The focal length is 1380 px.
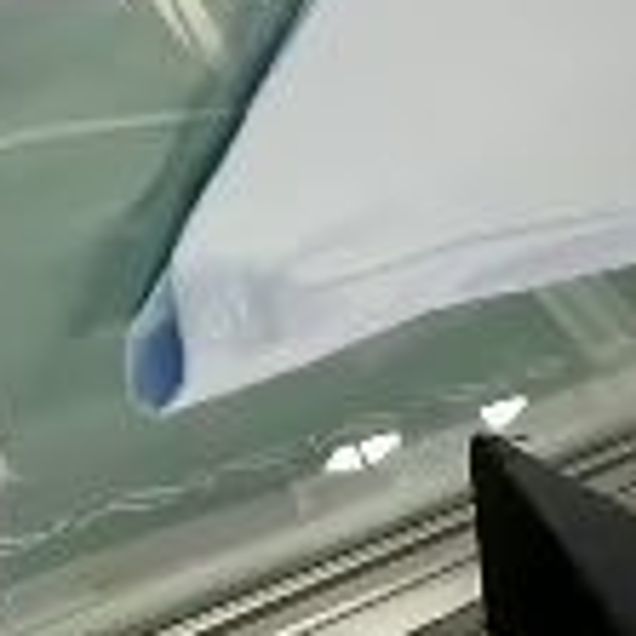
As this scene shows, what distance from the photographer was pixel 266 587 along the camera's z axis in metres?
0.392

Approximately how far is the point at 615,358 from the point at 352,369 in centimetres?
13.6

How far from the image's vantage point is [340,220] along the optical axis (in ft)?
0.844

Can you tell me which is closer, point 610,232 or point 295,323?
point 295,323

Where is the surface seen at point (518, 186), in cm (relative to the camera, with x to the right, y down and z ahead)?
(4.2, -2.8, 29.2)

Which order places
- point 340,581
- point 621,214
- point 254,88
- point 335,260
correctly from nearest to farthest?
1. point 254,88
2. point 335,260
3. point 621,214
4. point 340,581

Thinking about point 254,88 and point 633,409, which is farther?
point 633,409

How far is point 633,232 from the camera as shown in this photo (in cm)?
35.3

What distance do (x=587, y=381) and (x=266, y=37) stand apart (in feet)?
0.805

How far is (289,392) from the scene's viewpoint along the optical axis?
30.3 centimetres

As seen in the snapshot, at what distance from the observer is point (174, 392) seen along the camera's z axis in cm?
26.1

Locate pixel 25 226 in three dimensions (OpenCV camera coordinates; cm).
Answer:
(-4.3, -1.4, 20.2)

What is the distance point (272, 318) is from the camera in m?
0.267

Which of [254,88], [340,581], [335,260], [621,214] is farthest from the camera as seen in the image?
[340,581]

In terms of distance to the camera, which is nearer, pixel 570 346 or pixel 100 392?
pixel 100 392

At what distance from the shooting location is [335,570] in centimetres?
41.3

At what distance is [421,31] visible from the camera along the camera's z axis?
0.743 feet

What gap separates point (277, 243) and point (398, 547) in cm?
20.2

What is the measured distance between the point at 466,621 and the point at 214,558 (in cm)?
22.3

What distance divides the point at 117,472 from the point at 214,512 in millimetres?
53

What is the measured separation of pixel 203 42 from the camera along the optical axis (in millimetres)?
196

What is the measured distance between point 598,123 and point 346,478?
122 millimetres

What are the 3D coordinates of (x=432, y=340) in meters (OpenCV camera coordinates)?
(0.027, 0.005, 0.328)
